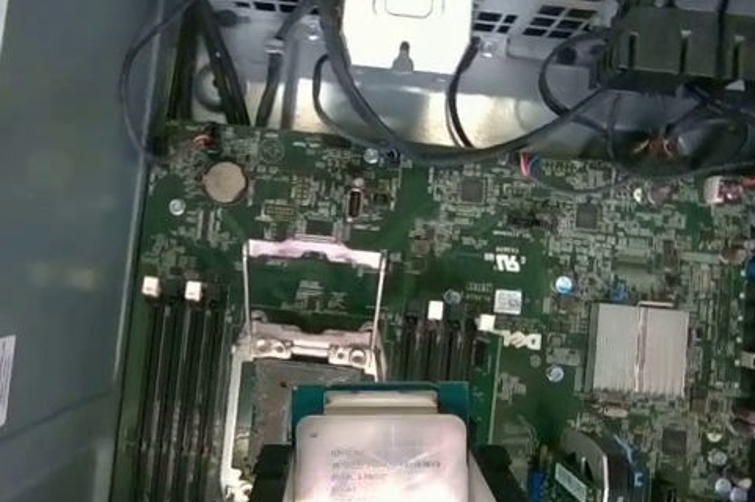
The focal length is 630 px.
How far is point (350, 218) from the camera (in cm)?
31.1
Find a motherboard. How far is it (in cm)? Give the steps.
Position in the image: (636, 325)
Endpoints: (128, 326), (740, 345)
Size in the image = sqrt((740 - 128)^2 + (345 - 326)^2) = 612 px
Physical size ≈ 30.3 cm
Distance = focal length * physical size / size in the image = 630 * 30.3 / 612 = 31.2 cm
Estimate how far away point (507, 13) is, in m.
0.298
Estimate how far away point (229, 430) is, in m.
0.303
